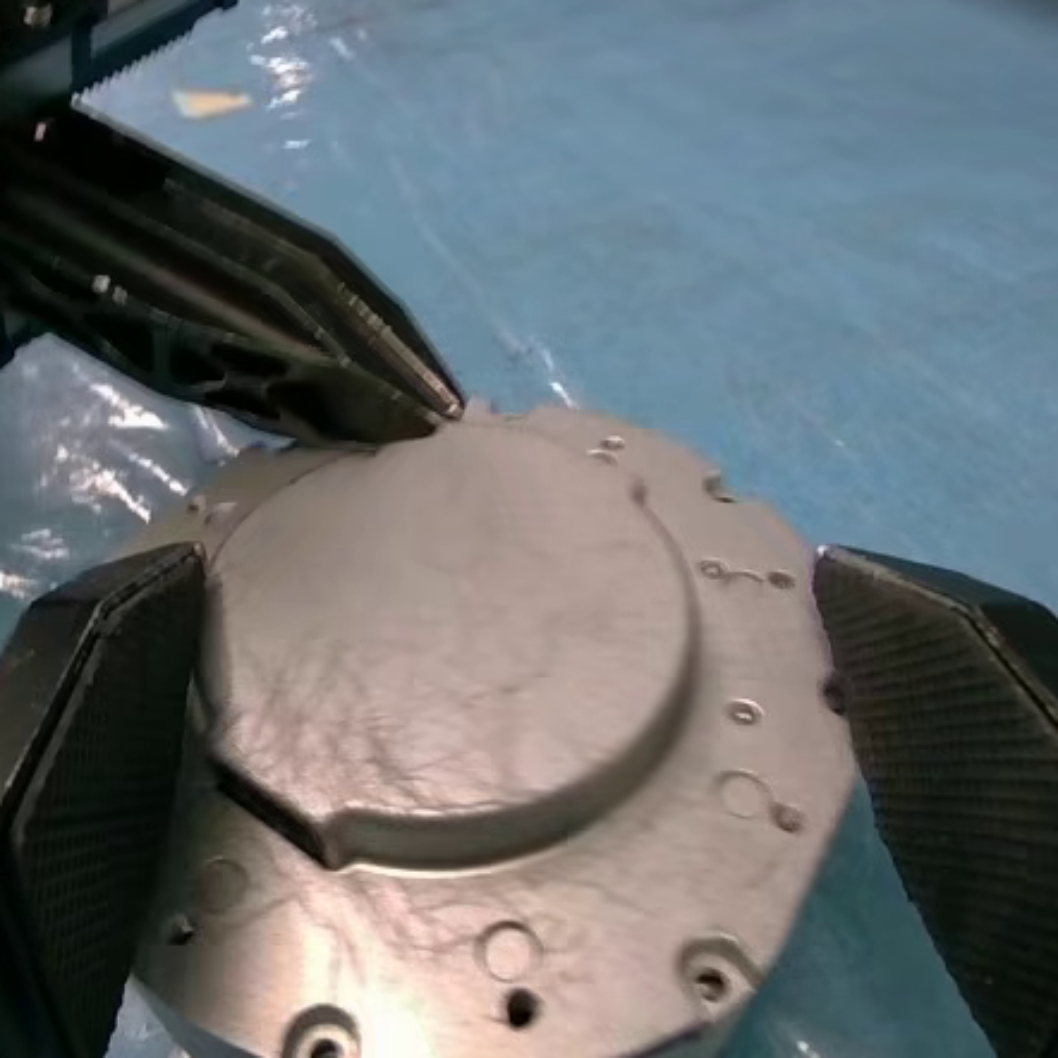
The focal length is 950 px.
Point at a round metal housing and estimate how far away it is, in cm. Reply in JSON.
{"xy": [518, 783], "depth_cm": 8.1}
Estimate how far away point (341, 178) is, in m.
0.262
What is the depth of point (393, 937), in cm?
7.7
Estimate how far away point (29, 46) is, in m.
0.117
